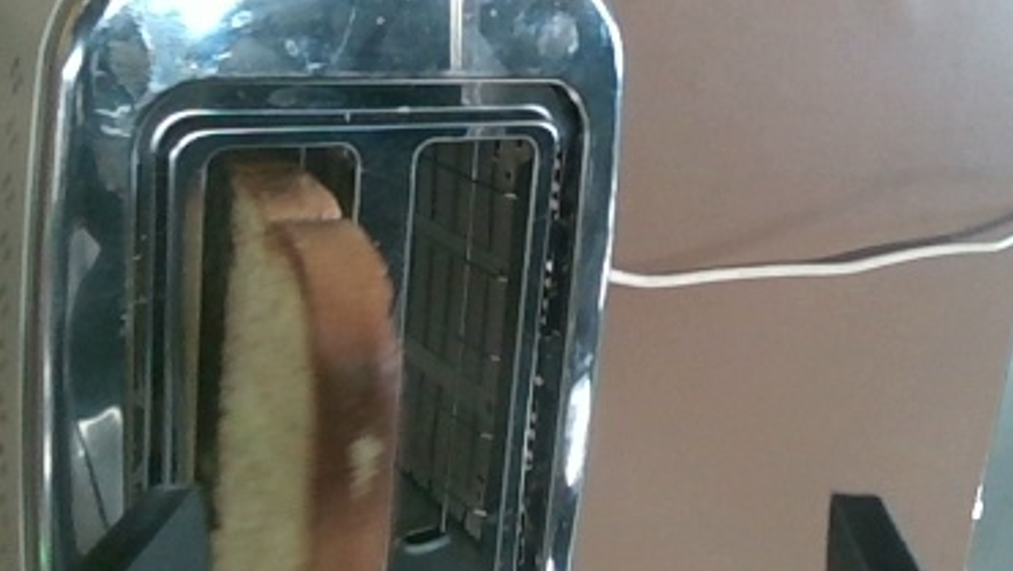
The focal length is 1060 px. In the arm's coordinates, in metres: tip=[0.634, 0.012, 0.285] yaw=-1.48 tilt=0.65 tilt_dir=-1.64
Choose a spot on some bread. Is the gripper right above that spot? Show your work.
Bread: pixel (296, 438)
Going straight down, the gripper lands at: (343, 369)
Gap right in the picture ≈ -0.009 m
Gap up in the picture ≈ -0.016 m
Picture right, in the arm's axes = (cos(yaw), sin(yaw)) = (cos(-1.48), sin(-1.48)) = (0.091, -0.996)
Picture up, in the arm's axes = (-sin(yaw), cos(yaw)) = (0.996, 0.091)
Move = gap right × picture right + gap up × picture up = -0.009 × (0.091, -0.996) + (-0.016) × (0.996, 0.091) = (-0.017, 0.008) m
Target = tip + move = (0.634, 0.012) + (-0.017, 0.008) = (0.617, 0.020) m
Length of the move = √((-0.017)² + 0.008²) = 0.019 m
Lined up (within 0.02 m)? 0.019 < 0.02, so yes
